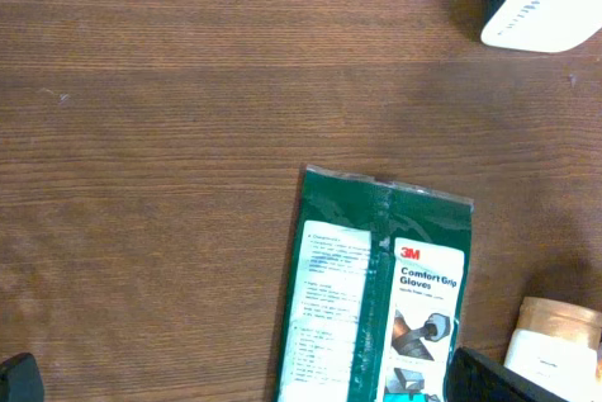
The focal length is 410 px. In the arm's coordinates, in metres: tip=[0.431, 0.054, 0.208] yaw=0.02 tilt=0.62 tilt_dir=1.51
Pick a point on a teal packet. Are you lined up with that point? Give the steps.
Teal packet: pixel (382, 240)
Going straight down, the gripper lands at: (227, 320)
Error right in the image ~ 0.117 m
Error up in the image ~ 0.062 m
Image right, in the arm's axes = (cos(yaw), sin(yaw)) = (cos(0.02), sin(0.02)) = (1.000, 0.020)
Image up, in the arm's axes = (-sin(yaw), cos(yaw)) = (-0.020, 1.000)
Move = error right * image right + error up * image up = 0.117 * (1.000, 0.020) + 0.062 * (-0.020, 1.000) = (0.116, 0.064) m
New position = tip + move = (0.431, 0.054) + (0.116, 0.064) = (0.547, 0.118) m
Length of the move = sqrt(0.116**2 + 0.064**2) = 0.132 m
Lined up (within 0.02 m)? 0.132 >= 0.02, so no
